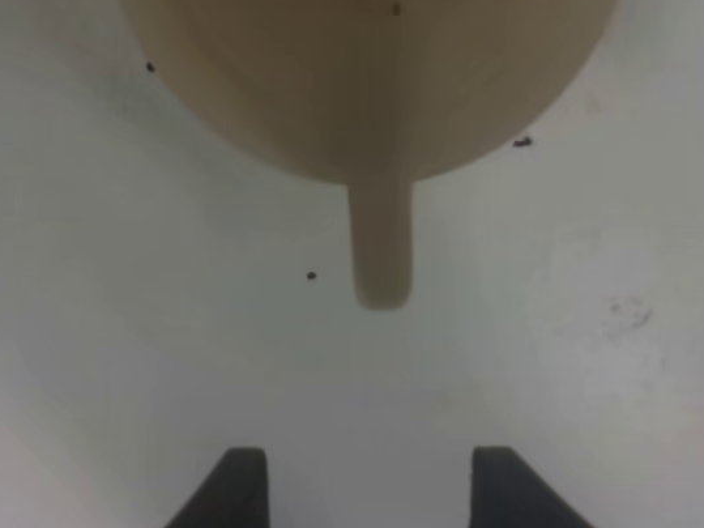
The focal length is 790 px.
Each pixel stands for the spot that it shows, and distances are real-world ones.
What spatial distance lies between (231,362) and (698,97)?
0.137m

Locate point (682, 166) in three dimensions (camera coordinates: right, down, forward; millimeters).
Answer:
(80, -23, 193)

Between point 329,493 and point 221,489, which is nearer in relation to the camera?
point 221,489

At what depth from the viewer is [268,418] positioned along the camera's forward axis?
23.2cm

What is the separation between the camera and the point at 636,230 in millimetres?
200

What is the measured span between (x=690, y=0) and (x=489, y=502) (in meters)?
0.127

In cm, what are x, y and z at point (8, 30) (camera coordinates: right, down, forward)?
(-7.9, -5.4, 18.6)

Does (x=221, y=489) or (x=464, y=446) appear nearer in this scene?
(x=221, y=489)

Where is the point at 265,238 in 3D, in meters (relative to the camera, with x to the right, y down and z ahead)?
(-0.022, -0.007, 0.205)

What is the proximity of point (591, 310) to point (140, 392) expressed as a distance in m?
0.128

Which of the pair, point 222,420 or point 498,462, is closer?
point 498,462

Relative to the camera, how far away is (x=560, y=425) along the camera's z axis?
228 mm

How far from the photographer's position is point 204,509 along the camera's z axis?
0.098 metres

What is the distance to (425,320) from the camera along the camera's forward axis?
0.213 metres

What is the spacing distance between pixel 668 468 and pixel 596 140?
10.6cm

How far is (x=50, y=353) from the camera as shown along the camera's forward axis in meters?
0.226

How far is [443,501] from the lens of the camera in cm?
24.3

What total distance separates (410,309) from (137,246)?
0.243 feet

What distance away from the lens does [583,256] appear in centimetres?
20.3

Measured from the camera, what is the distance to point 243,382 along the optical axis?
8.91 inches

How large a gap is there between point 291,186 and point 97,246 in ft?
0.182
